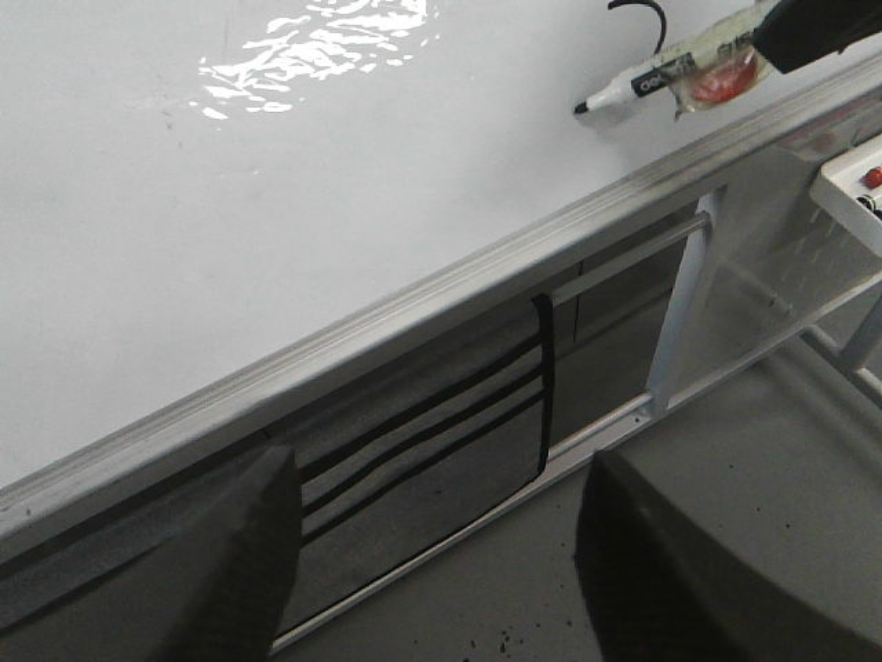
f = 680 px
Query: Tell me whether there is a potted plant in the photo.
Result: No, there isn't.
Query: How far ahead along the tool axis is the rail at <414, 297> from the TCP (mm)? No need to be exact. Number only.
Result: 205
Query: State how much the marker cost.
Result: I can't tell the marker's price from a photo.
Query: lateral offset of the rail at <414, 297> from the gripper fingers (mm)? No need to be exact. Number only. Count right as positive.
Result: -10
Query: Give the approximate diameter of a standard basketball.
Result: A standard basketball is about 24 centimetres in diameter.
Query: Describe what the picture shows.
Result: A marker with tape around it is held with its black tip near a glossy white surface with a metal edge, above a grey floor, with two blurry dark gripper fingers at the bottom of the view.
